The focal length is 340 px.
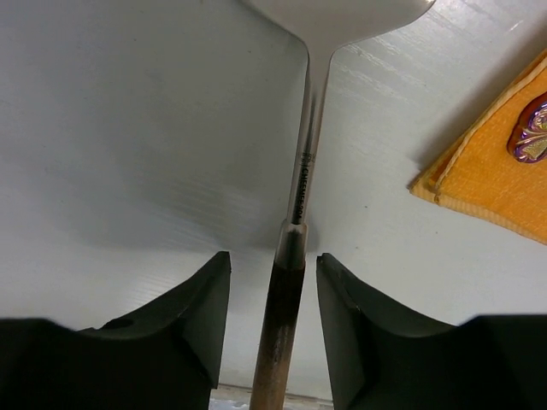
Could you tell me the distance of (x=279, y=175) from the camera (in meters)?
0.124

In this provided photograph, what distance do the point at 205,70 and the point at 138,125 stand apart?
3.1cm

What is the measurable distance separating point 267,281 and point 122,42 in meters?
0.123

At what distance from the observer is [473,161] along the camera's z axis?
0.111 metres

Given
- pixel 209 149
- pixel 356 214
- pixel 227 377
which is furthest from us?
pixel 227 377

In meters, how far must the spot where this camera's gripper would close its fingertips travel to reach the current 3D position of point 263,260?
0.013

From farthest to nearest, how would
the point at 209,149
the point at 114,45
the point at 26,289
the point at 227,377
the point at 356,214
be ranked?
the point at 227,377 > the point at 26,289 > the point at 356,214 > the point at 209,149 > the point at 114,45

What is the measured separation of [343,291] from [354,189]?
0.046 metres

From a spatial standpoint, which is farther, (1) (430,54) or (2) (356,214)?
(2) (356,214)

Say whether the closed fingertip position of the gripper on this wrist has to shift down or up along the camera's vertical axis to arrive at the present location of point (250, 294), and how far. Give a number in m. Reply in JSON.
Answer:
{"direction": "down", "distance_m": 0.024}

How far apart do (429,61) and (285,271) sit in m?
0.081

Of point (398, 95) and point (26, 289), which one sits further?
point (26, 289)

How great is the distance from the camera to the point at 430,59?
0.094 m

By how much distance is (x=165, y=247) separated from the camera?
0.152 meters

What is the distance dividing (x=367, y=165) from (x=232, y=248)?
71 mm

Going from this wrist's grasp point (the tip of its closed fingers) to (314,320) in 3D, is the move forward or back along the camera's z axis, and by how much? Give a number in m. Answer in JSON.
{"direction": "forward", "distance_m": 0.055}

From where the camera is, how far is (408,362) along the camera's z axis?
49 millimetres

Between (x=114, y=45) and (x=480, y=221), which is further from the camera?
(x=480, y=221)

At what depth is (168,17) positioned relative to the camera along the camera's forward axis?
86mm

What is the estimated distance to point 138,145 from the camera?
4.48 inches

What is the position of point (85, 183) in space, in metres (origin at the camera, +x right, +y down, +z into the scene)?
(-0.073, -0.010, 0.125)

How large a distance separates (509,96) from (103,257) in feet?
0.562

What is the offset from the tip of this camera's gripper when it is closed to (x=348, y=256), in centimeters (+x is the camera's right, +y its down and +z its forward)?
(3.5, 0.1, 1.0)

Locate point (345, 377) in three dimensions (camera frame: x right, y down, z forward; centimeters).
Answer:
(1.8, 4.5, 9.0)

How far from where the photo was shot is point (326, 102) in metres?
0.104

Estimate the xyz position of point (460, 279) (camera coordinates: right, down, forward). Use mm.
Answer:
(95, 37, 175)

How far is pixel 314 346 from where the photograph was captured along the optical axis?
0.230 meters
